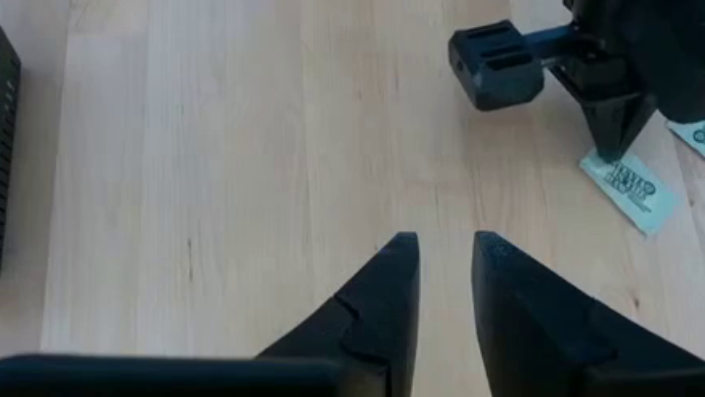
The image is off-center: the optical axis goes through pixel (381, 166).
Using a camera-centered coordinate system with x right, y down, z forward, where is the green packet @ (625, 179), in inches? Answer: (5.9, 0.3, 12.7)
